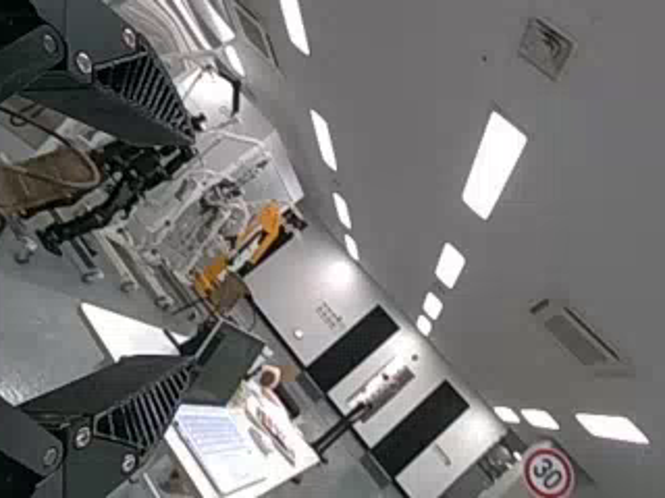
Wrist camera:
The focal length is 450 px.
> Tell me the distance from the viewpoint to the point at column 354, row 328. Report lengths in m.
~8.02 metres
> For the point at column 639, row 476 and the point at column 210, row 407, whose distance to the camera is larger?
the point at column 639, row 476
> Between the point at column 491, row 73 and the point at column 356, row 71, which is at greater depth?
the point at column 356, row 71
> How far off is the point at column 553, row 353 from whoever took this picture, in m?
~4.59 metres
> How much distance separates the camera from the point at column 339, row 270, in m?
~8.18 metres
